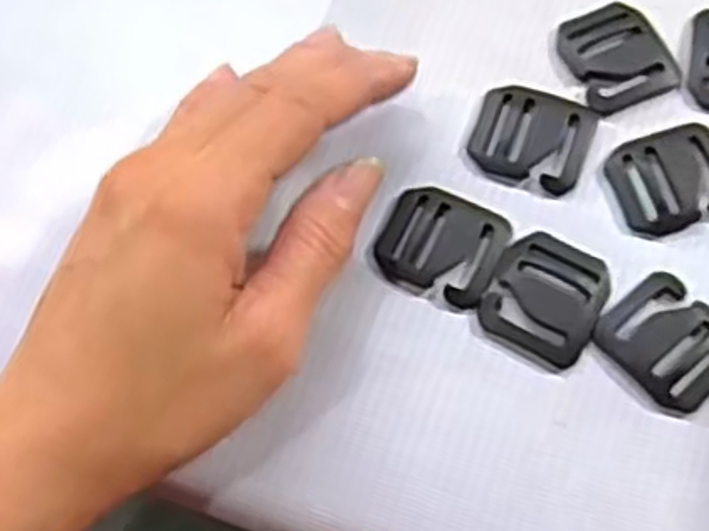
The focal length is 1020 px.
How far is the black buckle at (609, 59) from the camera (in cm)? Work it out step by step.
Edge pixels: (568, 74), (660, 36)
True size ~ 3.1 cm
Apparent size = sqrt((660 - 568)**2 + (74 - 36)**2) = 100 px
Depth = focal length * true size / apparent size = 1020 * 3.1 / 100 = 31.6 cm
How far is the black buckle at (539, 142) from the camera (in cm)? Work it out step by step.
Edge pixels: (474, 120), (586, 159)
True size ~ 3.6 cm
Apparent size = sqrt((586 - 474)**2 + (159 - 120)**2) = 119 px
Depth = focal length * true size / apparent size = 1020 * 3.6 / 119 = 30.9 cm
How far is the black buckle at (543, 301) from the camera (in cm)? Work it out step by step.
Edge pixels: (570, 246), (519, 354)
True size ~ 3.4 cm
Apparent size = sqrt((570 - 519)**2 + (354 - 246)**2) = 119 px
Depth = focal length * true size / apparent size = 1020 * 3.4 / 119 = 29.1 cm
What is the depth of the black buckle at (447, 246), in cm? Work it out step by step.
Edge pixels: (385, 220), (493, 273)
True size ~ 3.5 cm
Apparent size = sqrt((493 - 385)**2 + (273 - 220)**2) = 120 px
Depth = focal length * true size / apparent size = 1020 * 3.5 / 120 = 29.8 cm
